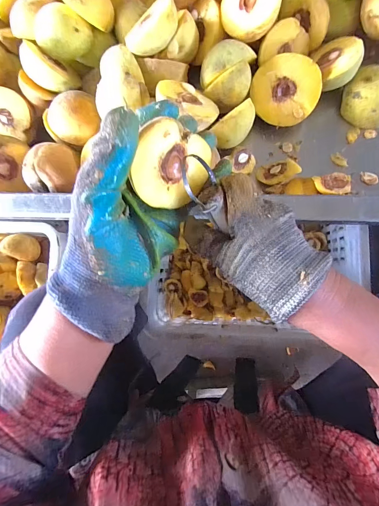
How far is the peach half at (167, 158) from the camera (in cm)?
22.7
